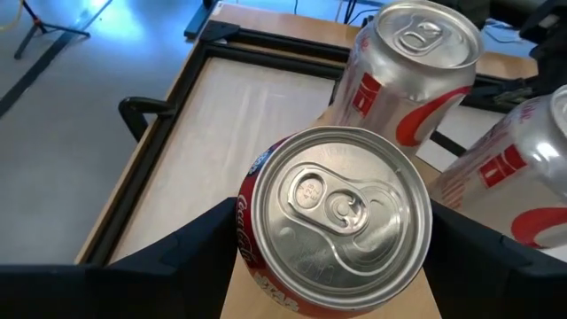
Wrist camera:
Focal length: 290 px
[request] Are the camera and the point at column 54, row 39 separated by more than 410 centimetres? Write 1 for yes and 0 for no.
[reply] 0
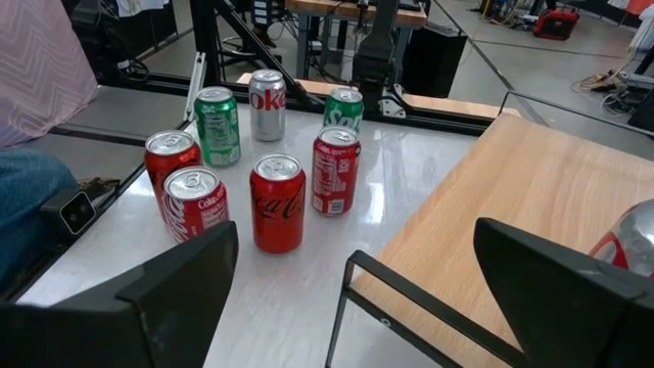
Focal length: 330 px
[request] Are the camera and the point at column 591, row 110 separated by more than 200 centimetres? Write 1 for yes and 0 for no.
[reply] 1
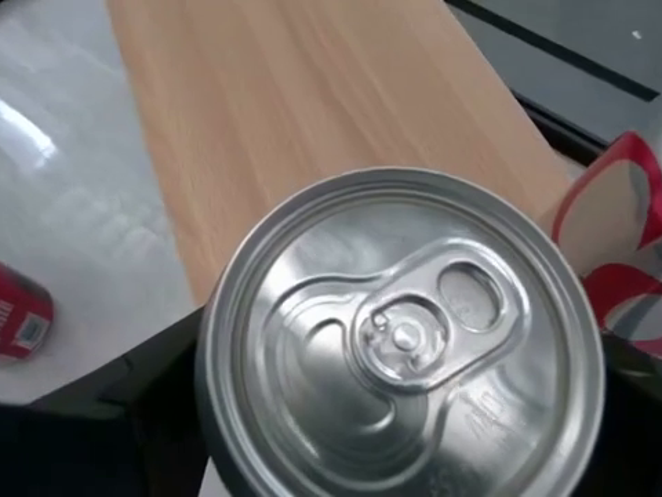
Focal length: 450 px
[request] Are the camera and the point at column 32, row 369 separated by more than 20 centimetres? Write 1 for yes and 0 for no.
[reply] 1
